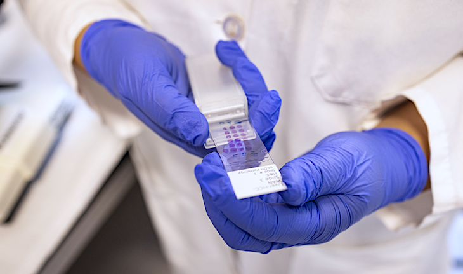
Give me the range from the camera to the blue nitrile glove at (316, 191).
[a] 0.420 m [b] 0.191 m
b

